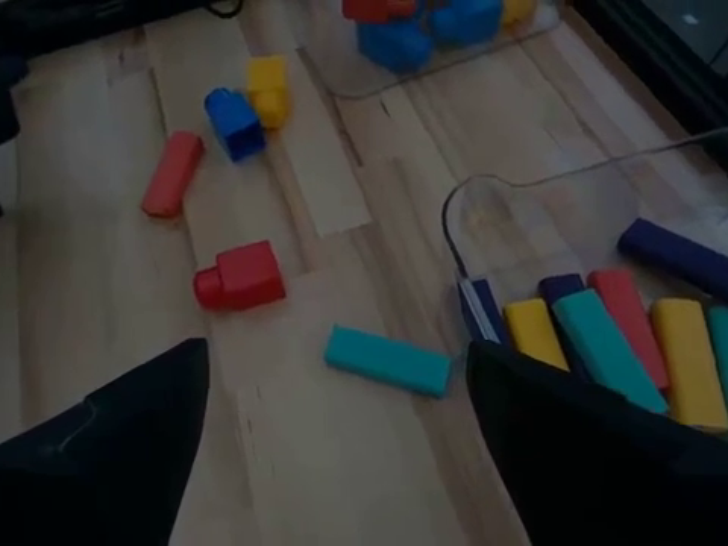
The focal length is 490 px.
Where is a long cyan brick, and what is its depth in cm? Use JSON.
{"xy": [390, 361], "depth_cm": 30.4}
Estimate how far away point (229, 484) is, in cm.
29.5
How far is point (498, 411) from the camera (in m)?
0.09
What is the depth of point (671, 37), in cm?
40.3
